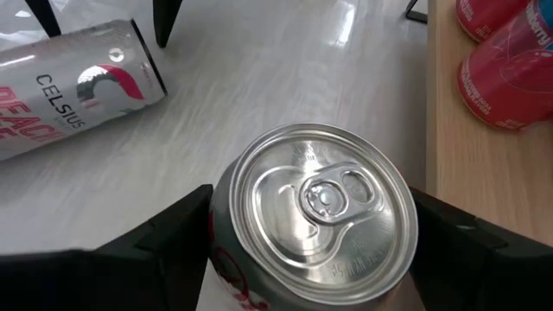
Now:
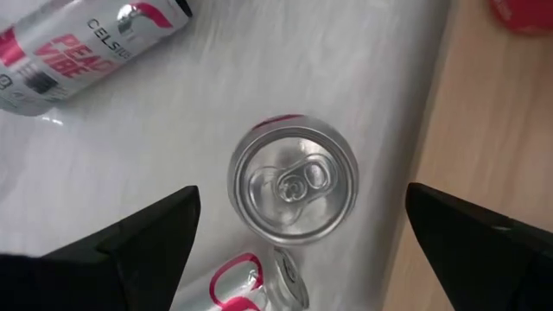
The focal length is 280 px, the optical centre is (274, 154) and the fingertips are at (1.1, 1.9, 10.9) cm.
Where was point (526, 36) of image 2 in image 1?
[504, 131]
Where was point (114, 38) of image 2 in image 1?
[67, 100]
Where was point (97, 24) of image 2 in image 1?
[49, 81]
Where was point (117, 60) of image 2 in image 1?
[63, 127]
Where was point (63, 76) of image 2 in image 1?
out of view
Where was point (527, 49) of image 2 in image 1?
[507, 142]
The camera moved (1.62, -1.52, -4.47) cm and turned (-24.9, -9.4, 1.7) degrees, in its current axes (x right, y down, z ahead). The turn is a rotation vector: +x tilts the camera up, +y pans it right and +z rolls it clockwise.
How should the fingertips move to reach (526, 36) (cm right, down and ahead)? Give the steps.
In image 1: (504, 131)
Lens distortion: small
Corrected for the turn = (504, 131) rotated by (24.9, 9.4, -1.7) degrees = (644, -36)
Shift in x = 644 − 526 = 118 px
Pixels from centre = 644 − 274 = 370 px
Depth = (focal length × move right − pixels from centre × move ahead) ÷ shift = (280 × 1.62 − 370 × (-4.47)) ÷ 118 = (453.6 − (-1653.9)) ÷ 118 = 2107.5 ÷ 118 = 17.9 cm
Right of the camera ≈ 16.3 cm
Down from the camera ≈ -7.6 cm
From the fingertips = (right, down, depth) − fingertips = (16.3, -7.6, 17.9) − (1.1, 1.9, 10.9) = (15.2, -9.5, 7.0) cm
Would closing now pinch that exact spot? no
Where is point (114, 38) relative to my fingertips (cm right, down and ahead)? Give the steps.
In image 1: (67, 100)
Lens distortion: small
Corrected for the turn = (67, 100) rotated by (24.9, 9.4, -1.7) degrees = (97, -26)
Shift in y = -26 − 38 = -64 px
Pixels from centre = -26 − 154 = -180 px
Depth = (focal length × move down − pixels from centre × move ahead) ÷ shift = (280 × (-1.52) − (-180) × (-4.47)) ÷ (-64) = (-425.6 − 804.6) ÷ (-64) = -1230.2 ÷ (-64) = 19.2 cm
Right of the camera = (x − centre x) × depth ÷ focal length = (114 − 274) × 19.2 ÷ 280 = -11.0 cm
Down from the camera = (y − centre y) × depth ÷ focal length = (38 − 154) × 19.2 ÷ 280 = -8.0 cm
From the fingertips = (right, down, depth) − fingertips = (-11.0, -8.0, 19.2) − (1.1, 1.9, 10.9) = (-12.1, -9.9, 8.3) cm
Would closing now pinch that exact spot? no
